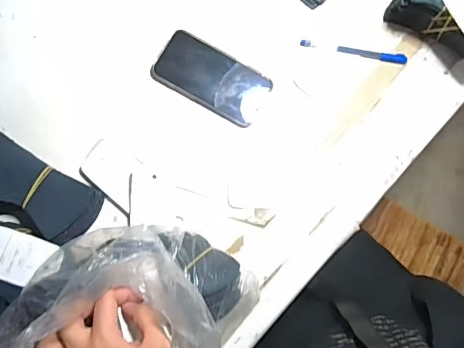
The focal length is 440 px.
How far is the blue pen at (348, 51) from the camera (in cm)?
58.8
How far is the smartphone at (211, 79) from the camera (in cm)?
57.1
